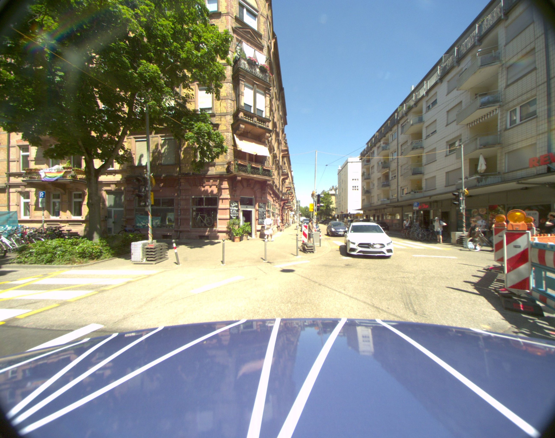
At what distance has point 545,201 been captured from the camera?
1073cm

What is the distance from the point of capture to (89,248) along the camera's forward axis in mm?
7703

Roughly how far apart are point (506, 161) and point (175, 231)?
22.0m

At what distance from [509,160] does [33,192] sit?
32.9 meters

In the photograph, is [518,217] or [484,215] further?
[484,215]

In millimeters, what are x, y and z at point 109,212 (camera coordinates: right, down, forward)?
(-12181, -594, 14048)

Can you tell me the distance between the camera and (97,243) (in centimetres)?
896

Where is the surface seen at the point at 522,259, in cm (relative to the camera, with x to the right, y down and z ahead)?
(403, 64, 322)

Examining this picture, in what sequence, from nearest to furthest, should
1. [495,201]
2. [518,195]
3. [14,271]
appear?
1. [14,271]
2. [518,195]
3. [495,201]

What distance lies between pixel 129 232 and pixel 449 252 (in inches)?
779

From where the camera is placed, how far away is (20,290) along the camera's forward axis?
5.02m

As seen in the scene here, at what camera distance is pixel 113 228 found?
13.8m

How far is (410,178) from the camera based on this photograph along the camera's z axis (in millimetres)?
21930

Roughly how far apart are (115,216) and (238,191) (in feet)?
29.0

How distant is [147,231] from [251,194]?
768cm

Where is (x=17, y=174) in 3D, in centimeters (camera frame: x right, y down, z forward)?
(-1853, -329, 1385)

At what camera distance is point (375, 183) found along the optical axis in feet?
110

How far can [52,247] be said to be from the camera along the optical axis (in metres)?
7.37

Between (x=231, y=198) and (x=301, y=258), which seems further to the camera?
(x=231, y=198)

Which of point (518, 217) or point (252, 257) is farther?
point (518, 217)

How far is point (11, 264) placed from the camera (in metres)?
6.69

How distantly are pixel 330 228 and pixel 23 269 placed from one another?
1878 cm

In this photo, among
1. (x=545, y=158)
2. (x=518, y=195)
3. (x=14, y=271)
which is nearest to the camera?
(x=14, y=271)
